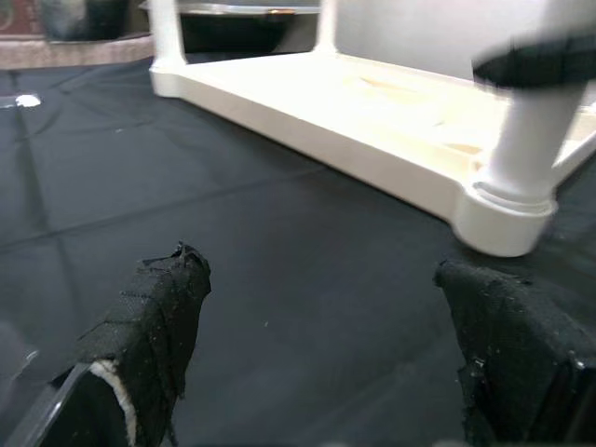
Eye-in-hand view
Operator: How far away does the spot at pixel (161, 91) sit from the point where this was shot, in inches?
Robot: 20.4
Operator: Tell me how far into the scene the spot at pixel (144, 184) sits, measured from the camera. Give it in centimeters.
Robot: 29.5
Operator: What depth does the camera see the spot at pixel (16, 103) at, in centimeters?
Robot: 45.4
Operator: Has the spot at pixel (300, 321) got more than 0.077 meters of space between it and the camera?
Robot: yes
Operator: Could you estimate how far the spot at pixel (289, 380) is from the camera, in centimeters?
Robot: 15.4
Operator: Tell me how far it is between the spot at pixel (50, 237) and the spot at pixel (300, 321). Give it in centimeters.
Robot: 16.5
